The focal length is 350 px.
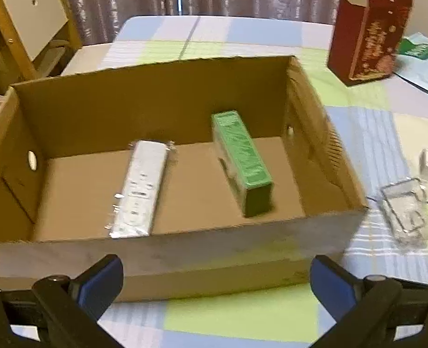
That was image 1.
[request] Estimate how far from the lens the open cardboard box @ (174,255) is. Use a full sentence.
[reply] The distance from the camera to the open cardboard box @ (174,255) is 25.2 cm.
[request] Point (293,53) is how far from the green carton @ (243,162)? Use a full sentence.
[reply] The segment joining the green carton @ (243,162) and point (293,53) has a length of 33.6 cm.
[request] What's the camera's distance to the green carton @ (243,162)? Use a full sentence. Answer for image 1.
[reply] The camera is separated from the green carton @ (243,162) by 36.5 cm.
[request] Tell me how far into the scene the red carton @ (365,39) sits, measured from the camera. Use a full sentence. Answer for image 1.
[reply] The distance from the camera to the red carton @ (365,39) is 47.1 cm.
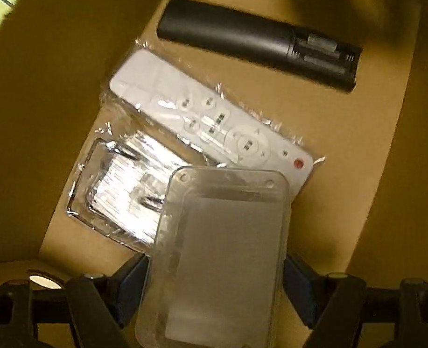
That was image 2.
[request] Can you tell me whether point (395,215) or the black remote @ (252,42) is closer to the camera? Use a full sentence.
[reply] In this photo, of point (395,215) and the black remote @ (252,42), the one closer to the camera is point (395,215).
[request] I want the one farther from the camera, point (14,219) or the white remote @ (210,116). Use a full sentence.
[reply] Between point (14,219) and the white remote @ (210,116), the object deeper in the scene is the white remote @ (210,116).
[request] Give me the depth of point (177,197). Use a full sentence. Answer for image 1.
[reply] Seen from the camera, point (177,197) lies at a depth of 40.5 cm.
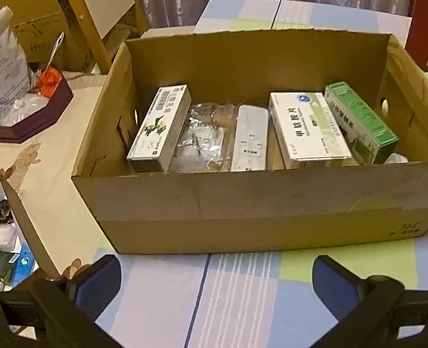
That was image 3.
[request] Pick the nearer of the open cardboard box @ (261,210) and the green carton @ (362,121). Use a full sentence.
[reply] Looking at the open cardboard box @ (261,210) and the green carton @ (362,121), the camera sits closer to the open cardboard box.
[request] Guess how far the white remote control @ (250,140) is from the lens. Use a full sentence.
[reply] Seen from the camera, the white remote control @ (250,140) lies at a depth of 41.7 cm.
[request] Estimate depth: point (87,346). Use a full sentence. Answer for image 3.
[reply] The distance between the lens and point (87,346) is 6.3 cm.
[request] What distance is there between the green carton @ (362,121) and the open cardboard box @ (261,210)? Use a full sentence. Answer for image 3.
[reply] The vector from the green carton @ (362,121) to the open cardboard box @ (261,210) has a length of 18.3 cm.
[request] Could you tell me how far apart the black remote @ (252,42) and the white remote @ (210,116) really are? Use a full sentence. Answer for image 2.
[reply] Measured point to point, the black remote @ (252,42) and the white remote @ (210,116) are 6.7 cm apart.
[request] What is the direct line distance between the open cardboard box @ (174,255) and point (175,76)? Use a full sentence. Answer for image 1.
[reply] The actual distance between the open cardboard box @ (174,255) and point (175,76) is close to 20.9 cm.
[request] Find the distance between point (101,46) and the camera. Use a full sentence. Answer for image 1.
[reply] The range from the camera to point (101,46) is 127.9 cm.
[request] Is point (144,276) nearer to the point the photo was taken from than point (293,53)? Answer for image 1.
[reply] Yep.
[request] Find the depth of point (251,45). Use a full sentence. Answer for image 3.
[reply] Point (251,45) is at a depth of 39.1 cm.
